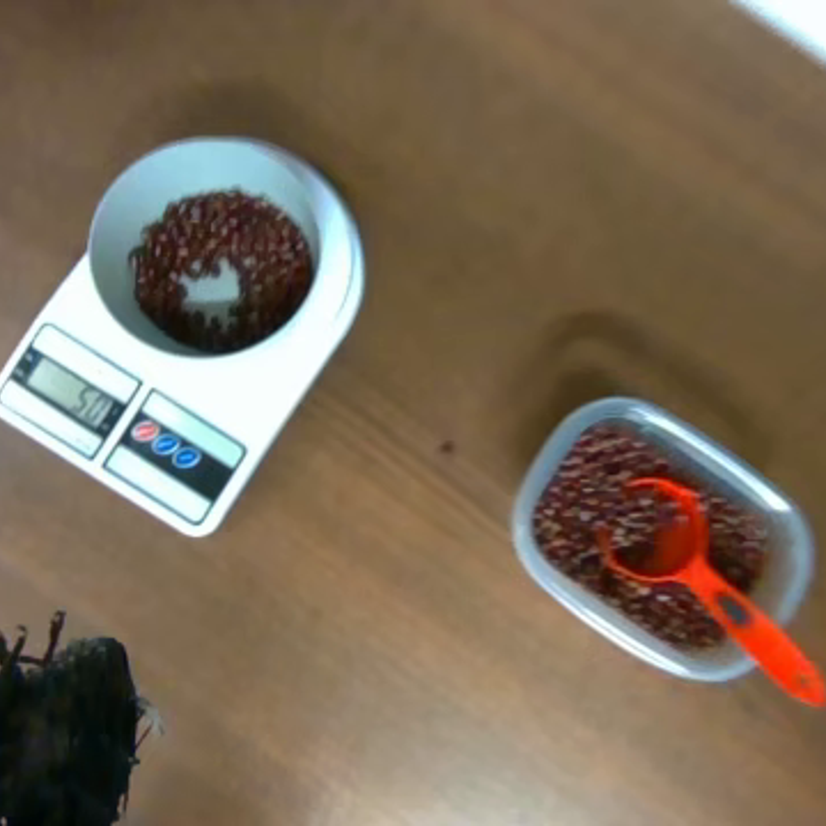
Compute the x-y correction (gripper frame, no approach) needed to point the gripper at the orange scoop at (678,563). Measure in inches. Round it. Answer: right by 4, down by 7
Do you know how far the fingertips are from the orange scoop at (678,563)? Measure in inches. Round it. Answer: 14
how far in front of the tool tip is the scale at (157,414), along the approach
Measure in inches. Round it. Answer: 13
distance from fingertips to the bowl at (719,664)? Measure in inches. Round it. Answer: 14
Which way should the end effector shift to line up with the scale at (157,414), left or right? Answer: left
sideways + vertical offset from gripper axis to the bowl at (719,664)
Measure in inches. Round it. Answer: right by 5, down by 9
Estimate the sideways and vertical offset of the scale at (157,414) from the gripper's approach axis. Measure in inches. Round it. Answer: left by 8, down by 4
